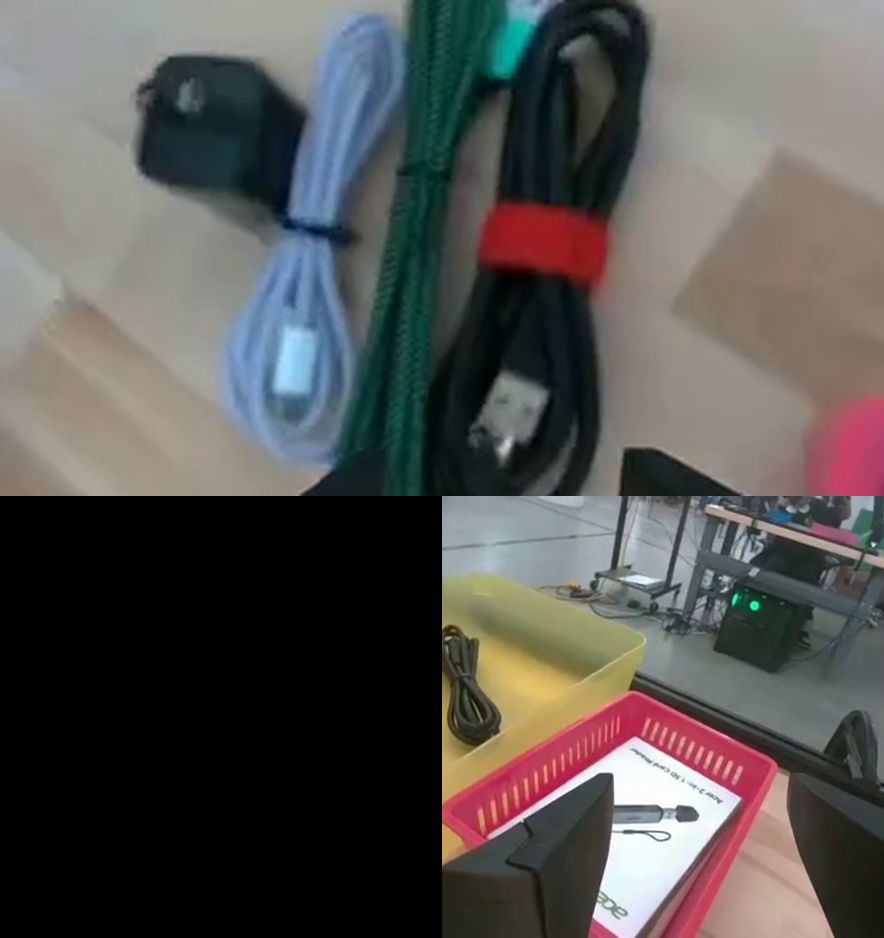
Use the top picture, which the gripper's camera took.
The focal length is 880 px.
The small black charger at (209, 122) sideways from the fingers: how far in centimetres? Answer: 6.3 to the left
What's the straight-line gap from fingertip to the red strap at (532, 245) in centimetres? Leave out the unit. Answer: 9.3
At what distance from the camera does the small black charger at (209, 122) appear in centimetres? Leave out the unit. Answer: 20.6
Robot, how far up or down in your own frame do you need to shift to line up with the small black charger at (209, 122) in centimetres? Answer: 3.2 up
